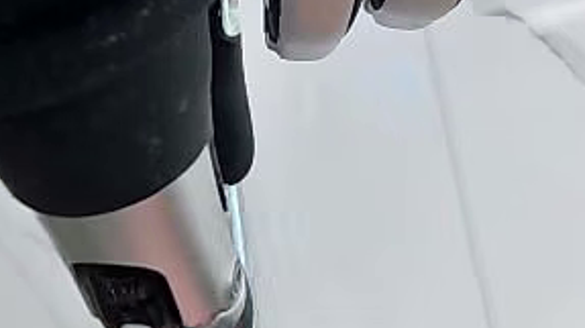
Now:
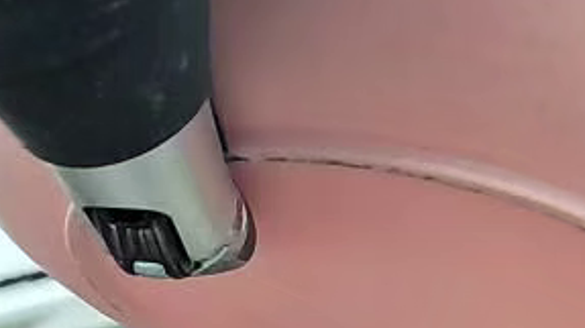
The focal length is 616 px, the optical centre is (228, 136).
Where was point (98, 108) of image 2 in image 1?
on the gripper
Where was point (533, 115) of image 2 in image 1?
out of view
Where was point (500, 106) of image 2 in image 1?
out of view
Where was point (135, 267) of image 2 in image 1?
on the gripper
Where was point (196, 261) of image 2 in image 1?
on the gripper
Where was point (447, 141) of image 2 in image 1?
out of view
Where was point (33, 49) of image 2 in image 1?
on the gripper
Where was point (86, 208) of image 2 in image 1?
on the gripper
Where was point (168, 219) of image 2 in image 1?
on the gripper
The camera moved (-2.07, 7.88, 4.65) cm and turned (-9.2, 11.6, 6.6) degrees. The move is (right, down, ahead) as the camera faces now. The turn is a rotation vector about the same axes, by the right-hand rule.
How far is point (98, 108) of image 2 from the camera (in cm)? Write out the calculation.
Same point in image 1: it moves with the camera, so can't triangulate
Depth ≈ 7.1 cm
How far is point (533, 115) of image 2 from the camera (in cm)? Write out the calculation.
Same point in image 1: out of view, so can't triangulate
Depth ≈ 7.7 cm
